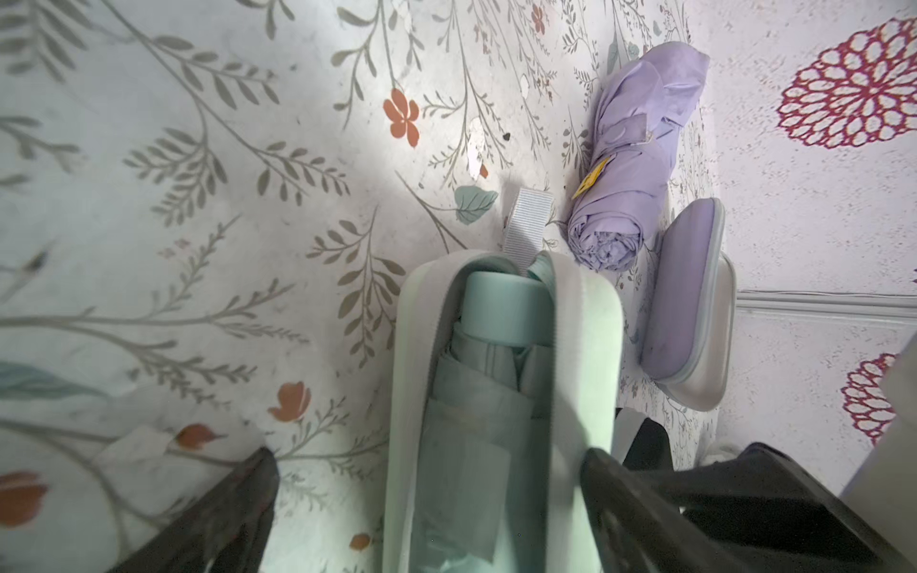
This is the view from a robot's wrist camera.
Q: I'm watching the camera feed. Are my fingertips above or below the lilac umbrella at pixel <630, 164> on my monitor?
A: below
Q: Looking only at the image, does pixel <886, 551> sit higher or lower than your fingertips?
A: lower
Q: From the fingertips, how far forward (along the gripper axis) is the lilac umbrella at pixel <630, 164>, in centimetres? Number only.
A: 14.2
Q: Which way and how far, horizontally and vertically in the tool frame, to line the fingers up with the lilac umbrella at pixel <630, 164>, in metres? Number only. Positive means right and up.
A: [0.118, 0.061]
